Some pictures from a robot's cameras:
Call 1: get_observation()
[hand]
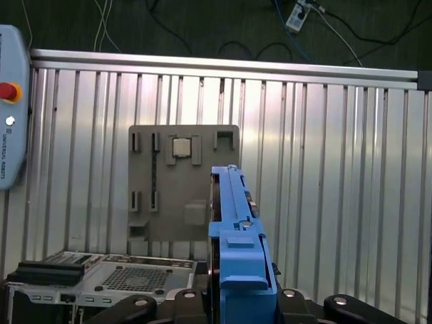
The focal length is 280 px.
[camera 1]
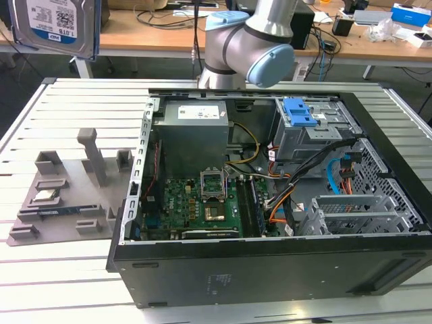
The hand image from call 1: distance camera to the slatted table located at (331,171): 543mm.
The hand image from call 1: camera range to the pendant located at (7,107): 503mm.
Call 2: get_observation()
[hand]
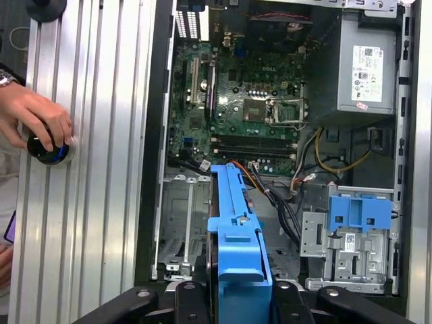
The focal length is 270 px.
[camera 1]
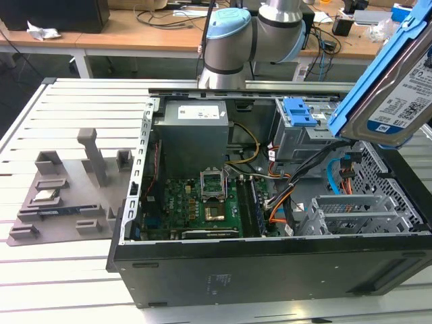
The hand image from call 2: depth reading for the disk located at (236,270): 109mm.
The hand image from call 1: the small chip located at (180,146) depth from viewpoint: 523mm.
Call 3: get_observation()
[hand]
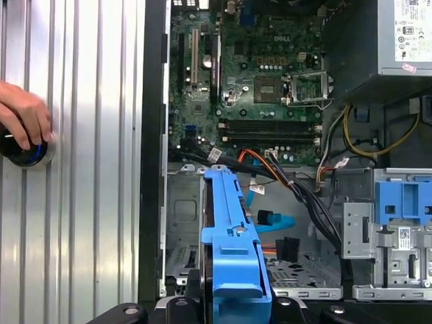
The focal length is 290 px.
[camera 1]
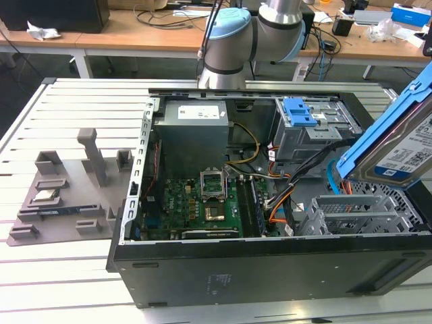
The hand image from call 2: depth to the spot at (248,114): 506mm.
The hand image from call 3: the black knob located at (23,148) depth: 411mm.
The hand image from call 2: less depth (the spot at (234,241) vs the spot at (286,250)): The spot at (234,241).
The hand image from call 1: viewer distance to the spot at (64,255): 498mm.
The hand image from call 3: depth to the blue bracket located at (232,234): 136mm.
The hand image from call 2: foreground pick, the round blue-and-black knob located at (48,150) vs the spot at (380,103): The spot at (380,103).
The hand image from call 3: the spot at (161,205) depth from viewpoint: 302mm.
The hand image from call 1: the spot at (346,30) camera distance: 1422mm.
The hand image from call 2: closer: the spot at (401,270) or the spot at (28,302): The spot at (401,270).
